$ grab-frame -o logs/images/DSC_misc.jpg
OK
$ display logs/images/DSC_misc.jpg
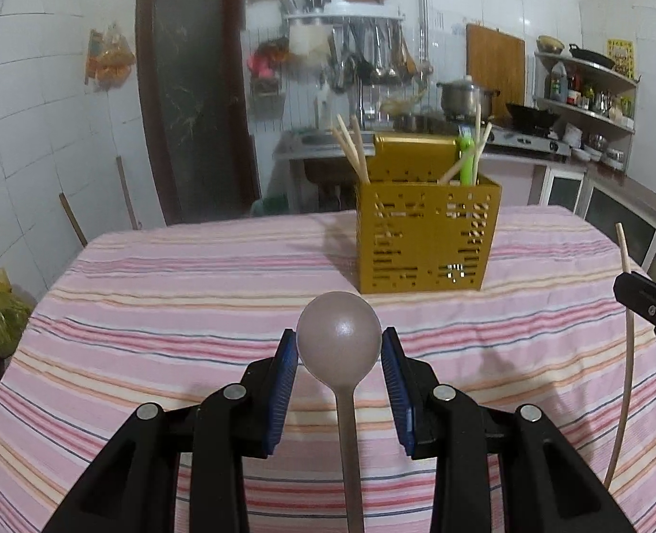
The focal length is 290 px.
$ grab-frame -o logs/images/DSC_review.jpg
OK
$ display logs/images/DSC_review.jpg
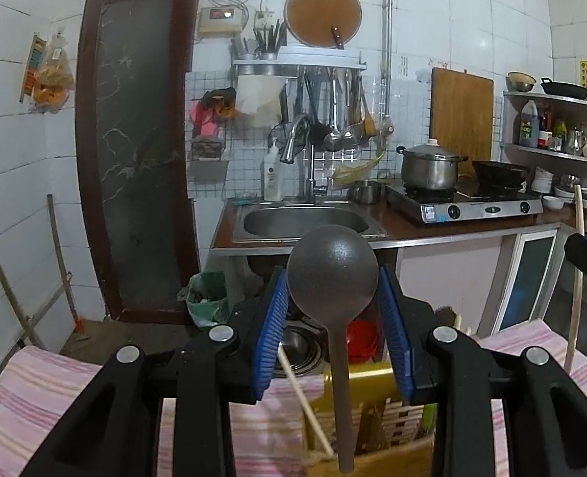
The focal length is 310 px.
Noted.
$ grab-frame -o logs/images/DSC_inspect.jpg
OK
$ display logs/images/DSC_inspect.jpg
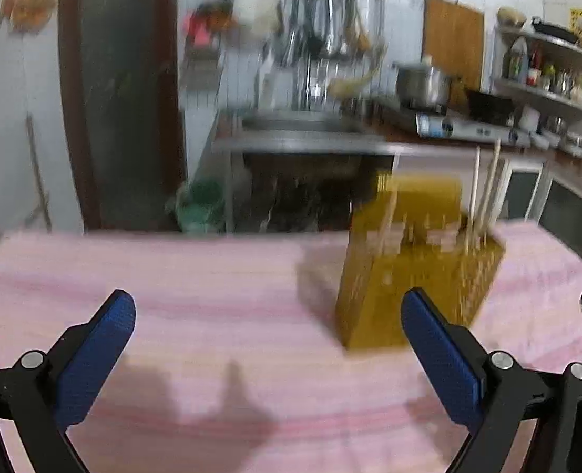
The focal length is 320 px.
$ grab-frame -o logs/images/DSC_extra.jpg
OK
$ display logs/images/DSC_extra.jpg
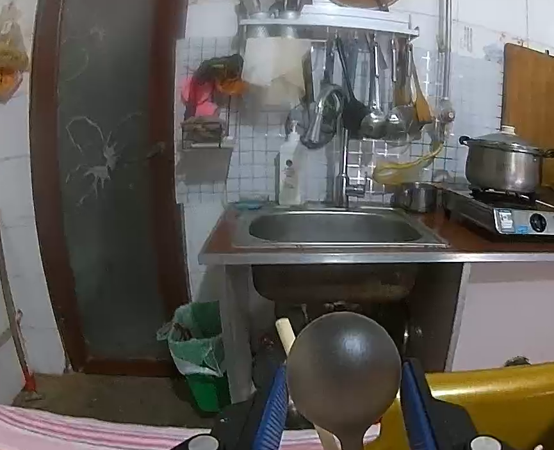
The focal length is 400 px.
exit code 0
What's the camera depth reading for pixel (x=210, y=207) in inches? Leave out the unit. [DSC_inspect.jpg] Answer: 49.1
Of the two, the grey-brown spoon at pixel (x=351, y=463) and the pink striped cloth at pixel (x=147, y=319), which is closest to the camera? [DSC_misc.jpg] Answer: grey-brown spoon
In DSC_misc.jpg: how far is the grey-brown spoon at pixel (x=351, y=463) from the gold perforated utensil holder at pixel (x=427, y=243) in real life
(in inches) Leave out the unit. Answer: 9.6
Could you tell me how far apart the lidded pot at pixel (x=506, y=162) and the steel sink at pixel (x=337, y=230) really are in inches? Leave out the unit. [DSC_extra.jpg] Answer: 20.8
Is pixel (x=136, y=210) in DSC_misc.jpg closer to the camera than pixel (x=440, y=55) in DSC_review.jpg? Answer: no
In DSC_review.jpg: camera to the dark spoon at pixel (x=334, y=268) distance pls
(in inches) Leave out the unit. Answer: 4.5
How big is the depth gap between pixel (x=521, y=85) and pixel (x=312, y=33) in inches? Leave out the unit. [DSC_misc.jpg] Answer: 8.7
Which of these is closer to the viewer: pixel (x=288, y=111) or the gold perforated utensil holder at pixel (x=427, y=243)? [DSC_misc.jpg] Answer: gold perforated utensil holder at pixel (x=427, y=243)
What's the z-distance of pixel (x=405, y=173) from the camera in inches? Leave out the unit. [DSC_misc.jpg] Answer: 13.1
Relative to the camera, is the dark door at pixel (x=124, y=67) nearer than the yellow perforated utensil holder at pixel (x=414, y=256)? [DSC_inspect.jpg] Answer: no
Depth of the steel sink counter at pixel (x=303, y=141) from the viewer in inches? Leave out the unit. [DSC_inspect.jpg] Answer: 38.4
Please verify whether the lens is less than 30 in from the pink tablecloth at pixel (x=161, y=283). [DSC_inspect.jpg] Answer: yes
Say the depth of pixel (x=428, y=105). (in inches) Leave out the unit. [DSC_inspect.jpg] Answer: 45.1
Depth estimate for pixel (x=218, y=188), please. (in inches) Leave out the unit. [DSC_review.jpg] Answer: 57.3
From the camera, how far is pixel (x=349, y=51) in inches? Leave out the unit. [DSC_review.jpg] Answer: 49.6
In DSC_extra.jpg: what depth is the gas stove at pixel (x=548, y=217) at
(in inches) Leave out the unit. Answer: 35.9
